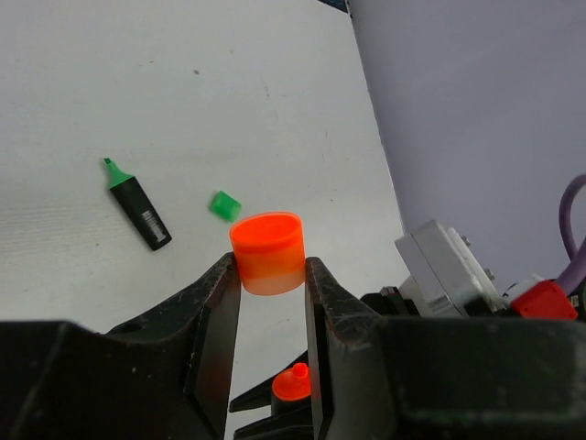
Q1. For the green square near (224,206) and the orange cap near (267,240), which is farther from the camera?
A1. the green square

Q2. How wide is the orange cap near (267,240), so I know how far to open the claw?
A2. about 2.6 centimetres

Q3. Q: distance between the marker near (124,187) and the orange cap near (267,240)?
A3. about 26.1 centimetres

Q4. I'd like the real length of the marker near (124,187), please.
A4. about 9.8 centimetres

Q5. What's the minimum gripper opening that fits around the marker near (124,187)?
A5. about 2.6 centimetres

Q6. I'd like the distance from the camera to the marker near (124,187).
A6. about 34.1 centimetres

